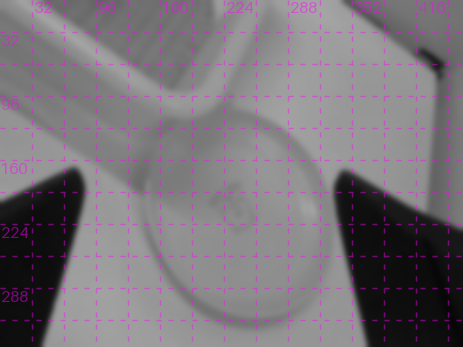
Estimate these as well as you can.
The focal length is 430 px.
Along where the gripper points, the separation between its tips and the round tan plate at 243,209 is 0.126 metres.
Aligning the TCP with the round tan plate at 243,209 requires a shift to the right.
